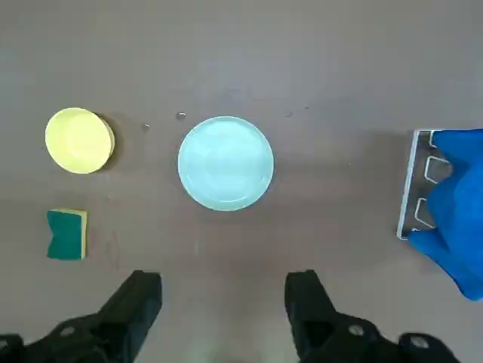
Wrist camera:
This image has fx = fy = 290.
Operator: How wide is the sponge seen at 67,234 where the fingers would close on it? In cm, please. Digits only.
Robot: 7.2
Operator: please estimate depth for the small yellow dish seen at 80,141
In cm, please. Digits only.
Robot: 56.3
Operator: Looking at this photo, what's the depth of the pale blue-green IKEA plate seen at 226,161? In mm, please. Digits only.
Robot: 576
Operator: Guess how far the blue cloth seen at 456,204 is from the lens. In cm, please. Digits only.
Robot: 44.8
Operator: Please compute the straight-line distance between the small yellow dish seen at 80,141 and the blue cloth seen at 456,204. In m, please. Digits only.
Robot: 0.668
